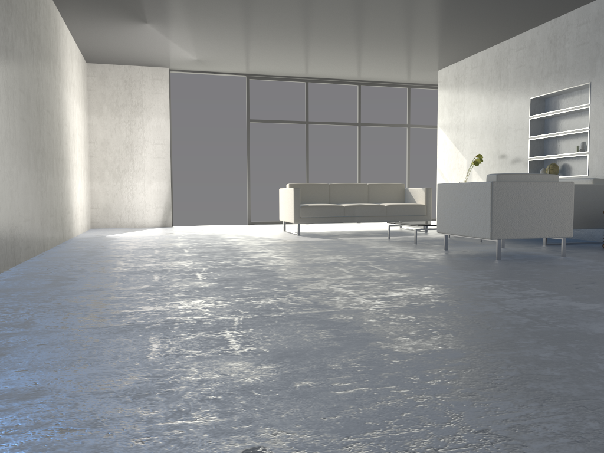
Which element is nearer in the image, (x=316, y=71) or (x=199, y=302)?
(x=199, y=302)

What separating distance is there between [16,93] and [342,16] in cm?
352

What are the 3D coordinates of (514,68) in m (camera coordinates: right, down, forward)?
(2.71, -2.01, 6.67)

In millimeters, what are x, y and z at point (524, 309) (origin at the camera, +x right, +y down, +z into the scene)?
(956, 359, 2252)

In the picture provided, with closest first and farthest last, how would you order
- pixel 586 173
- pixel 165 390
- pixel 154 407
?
pixel 154 407 → pixel 165 390 → pixel 586 173

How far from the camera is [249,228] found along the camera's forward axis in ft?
25.8

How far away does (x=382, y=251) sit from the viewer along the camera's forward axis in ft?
15.1

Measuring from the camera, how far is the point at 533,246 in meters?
4.94

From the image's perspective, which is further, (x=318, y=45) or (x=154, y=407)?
(x=318, y=45)

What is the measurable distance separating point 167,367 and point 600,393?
116 centimetres

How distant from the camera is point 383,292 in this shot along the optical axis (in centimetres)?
266

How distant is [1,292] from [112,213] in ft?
18.2

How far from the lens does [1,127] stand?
349 cm

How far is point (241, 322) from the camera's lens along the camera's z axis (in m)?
2.05

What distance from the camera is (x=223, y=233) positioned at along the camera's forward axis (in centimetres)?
681

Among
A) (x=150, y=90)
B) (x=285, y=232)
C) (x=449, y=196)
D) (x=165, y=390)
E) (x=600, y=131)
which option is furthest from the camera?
(x=150, y=90)

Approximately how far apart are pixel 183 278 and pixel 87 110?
565cm

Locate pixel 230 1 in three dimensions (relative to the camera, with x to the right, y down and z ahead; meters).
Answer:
(-0.74, -2.33, 5.40)

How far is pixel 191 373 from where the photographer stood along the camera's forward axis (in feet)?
4.83

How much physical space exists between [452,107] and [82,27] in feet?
17.4

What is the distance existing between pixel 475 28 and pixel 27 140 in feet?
16.7

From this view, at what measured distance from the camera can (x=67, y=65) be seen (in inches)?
243

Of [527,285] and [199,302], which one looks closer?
[199,302]
